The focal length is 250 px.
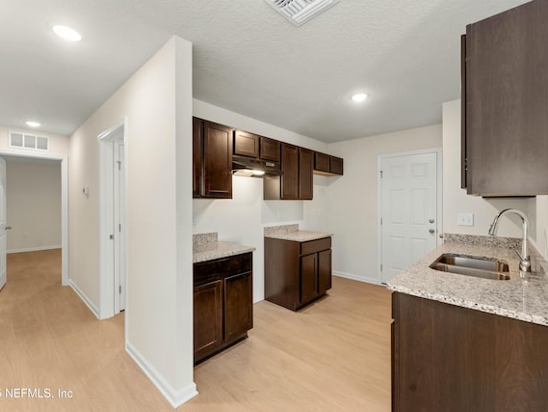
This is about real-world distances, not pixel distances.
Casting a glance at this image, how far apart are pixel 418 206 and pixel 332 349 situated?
2.59 meters

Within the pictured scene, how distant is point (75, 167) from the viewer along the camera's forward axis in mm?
3824

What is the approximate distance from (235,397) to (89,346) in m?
1.60

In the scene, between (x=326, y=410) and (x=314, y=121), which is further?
(x=314, y=121)

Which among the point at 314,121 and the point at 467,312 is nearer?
the point at 467,312

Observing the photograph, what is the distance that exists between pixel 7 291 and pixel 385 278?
230 inches

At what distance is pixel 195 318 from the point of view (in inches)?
82.4

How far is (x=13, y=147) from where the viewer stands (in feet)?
12.0

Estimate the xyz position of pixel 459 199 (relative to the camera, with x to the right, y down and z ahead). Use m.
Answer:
(2.01, -0.07, 2.75)

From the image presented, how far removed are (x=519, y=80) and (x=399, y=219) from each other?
3.21 m

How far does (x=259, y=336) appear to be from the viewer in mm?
2633

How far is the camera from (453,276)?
1456 mm

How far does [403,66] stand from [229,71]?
145 centimetres

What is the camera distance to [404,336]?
4.28ft

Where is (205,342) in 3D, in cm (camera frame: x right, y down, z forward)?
(-59, 117, 218)

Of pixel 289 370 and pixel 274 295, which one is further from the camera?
pixel 274 295

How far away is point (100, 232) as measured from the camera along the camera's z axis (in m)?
2.91

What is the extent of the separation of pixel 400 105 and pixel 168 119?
8.46 feet

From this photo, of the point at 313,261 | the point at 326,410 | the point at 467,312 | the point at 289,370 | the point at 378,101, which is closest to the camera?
the point at 467,312

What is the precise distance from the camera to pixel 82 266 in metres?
3.56

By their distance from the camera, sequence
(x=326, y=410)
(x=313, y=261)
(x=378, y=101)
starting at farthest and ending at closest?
(x=313, y=261)
(x=378, y=101)
(x=326, y=410)

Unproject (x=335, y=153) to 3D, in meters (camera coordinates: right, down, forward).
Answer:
(1.16, -0.98, 4.78)

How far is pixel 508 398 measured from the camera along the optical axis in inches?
41.5
